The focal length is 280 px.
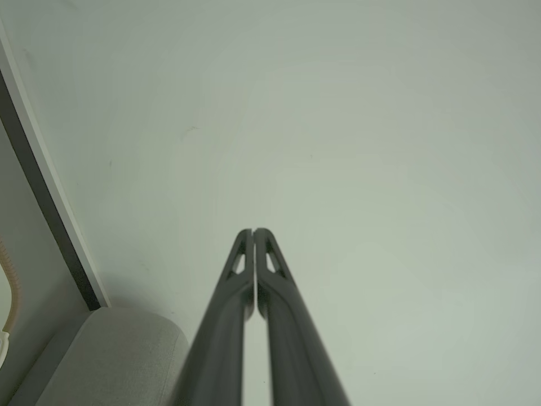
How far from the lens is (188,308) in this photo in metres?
0.797

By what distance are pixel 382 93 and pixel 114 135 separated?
1.689 feet

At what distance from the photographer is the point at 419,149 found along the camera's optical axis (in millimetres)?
572

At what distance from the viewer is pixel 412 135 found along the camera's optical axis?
1.826 ft

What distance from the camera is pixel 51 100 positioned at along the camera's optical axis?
0.484 meters

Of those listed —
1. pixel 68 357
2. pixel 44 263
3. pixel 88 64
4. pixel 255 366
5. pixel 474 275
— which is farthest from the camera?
pixel 255 366

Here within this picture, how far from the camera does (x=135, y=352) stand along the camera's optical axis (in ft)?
1.812

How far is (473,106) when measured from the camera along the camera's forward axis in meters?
0.532

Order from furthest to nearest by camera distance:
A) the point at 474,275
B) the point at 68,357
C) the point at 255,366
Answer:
the point at 255,366, the point at 474,275, the point at 68,357

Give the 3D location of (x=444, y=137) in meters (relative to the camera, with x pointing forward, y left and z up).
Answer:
(0.561, -0.337, 0.127)

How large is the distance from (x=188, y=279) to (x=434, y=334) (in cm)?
79.1

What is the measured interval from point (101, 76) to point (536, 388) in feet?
5.985

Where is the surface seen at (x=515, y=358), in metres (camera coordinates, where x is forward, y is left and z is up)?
(0.978, -0.872, -0.552)

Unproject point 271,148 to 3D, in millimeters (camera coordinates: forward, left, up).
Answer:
(556, 0, 109)

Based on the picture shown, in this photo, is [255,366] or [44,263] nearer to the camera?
[44,263]

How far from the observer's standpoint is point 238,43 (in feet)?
1.509

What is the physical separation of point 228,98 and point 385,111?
0.952 ft

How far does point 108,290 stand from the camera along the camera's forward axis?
75.2cm

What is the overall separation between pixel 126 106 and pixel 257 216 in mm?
351

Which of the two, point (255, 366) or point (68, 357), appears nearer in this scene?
point (68, 357)

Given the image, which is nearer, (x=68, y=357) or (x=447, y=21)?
(x=447, y=21)

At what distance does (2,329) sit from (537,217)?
1067 mm

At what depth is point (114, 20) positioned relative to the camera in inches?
16.90
